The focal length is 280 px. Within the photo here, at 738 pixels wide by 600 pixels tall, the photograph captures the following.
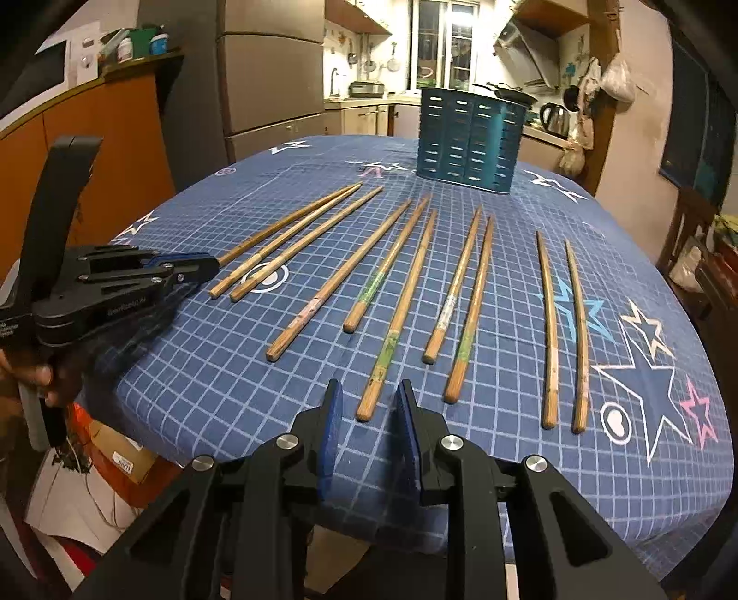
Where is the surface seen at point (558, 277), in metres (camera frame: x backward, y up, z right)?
(-0.206, 0.032, 0.165)

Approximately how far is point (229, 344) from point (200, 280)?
6.9 centimetres

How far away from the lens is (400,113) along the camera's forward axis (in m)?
2.342

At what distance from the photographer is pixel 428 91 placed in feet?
0.943

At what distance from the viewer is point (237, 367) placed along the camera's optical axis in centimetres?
14.0

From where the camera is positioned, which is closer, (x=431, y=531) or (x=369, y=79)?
(x=431, y=531)

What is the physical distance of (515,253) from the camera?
0.228m

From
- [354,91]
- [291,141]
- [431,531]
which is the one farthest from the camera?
[354,91]

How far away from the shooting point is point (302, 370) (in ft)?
0.460

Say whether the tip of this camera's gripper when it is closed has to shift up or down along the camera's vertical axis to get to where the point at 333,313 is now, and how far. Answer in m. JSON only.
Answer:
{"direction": "up", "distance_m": 0.037}

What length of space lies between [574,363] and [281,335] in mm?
177

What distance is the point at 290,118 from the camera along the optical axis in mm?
829

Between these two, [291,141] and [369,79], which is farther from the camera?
[369,79]

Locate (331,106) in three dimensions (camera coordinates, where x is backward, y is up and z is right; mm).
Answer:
(-1296, 1184, -208)

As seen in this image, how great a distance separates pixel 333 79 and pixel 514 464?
2.713 metres

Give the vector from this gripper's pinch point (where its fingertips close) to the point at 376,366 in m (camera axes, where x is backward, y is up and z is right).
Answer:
(-0.011, 0.011, 0.003)

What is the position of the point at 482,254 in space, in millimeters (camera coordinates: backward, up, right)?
(-218, 50, 94)

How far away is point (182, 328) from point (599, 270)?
374mm

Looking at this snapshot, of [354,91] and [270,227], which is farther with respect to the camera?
[354,91]

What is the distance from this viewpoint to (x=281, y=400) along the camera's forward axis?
12.6 cm

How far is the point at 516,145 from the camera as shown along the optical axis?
30.1cm

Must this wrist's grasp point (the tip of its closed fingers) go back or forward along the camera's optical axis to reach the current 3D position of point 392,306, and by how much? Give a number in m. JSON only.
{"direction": "forward", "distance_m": 0.046}

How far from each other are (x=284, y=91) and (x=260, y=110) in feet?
0.472

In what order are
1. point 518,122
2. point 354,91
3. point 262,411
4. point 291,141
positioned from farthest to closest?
point 354,91, point 291,141, point 518,122, point 262,411

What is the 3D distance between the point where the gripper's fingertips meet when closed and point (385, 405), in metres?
0.010

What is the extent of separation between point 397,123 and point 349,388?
3043mm

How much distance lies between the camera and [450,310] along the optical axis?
6.51 inches
